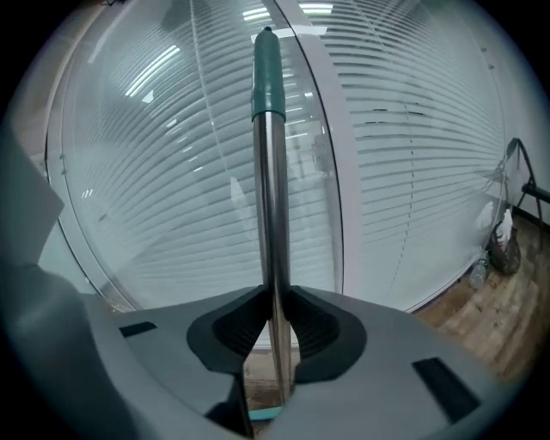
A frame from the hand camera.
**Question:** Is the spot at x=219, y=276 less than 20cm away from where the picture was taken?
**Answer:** nope

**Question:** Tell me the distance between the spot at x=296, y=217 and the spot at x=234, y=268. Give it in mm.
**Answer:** 171

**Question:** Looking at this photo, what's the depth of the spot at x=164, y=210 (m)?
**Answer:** 0.215

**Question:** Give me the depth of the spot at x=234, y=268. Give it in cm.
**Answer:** 25.9

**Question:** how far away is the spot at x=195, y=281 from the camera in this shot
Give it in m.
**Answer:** 0.283

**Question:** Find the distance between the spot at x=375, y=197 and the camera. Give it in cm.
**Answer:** 17.4

